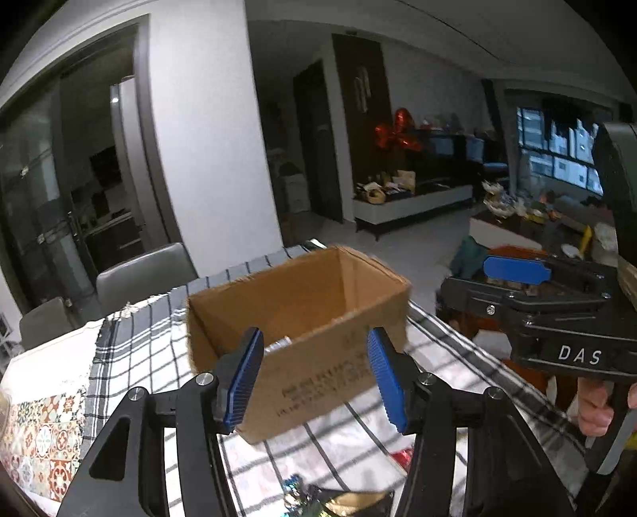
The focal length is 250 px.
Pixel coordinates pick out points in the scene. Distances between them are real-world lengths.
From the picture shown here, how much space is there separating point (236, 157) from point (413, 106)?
8.102 feet

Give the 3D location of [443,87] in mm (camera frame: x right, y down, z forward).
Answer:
(1847, -2640, 2421)

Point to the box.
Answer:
[339, 318]

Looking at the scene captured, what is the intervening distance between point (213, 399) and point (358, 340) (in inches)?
7.21

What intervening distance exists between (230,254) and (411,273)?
4.457ft

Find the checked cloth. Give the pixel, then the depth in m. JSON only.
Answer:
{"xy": [131, 342], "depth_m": 0.434}

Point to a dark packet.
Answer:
(350, 501)

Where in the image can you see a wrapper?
(279,344)

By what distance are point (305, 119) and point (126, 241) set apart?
9.575 ft

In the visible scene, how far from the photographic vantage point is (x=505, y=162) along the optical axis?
116.80 inches

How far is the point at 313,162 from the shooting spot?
3.129 metres

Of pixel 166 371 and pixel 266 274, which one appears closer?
pixel 266 274

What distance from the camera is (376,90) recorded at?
2079 millimetres

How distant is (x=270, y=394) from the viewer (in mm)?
210

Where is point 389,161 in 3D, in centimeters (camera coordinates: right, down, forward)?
(83.7, -123.8, 248.5)

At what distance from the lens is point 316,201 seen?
3446 mm

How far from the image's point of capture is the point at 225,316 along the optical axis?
31.5 cm

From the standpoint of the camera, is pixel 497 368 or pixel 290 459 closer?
pixel 290 459

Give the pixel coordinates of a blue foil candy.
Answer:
[295,493]

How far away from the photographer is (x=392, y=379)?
3.16 inches

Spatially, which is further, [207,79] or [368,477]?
[207,79]

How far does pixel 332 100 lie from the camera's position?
7.195 feet
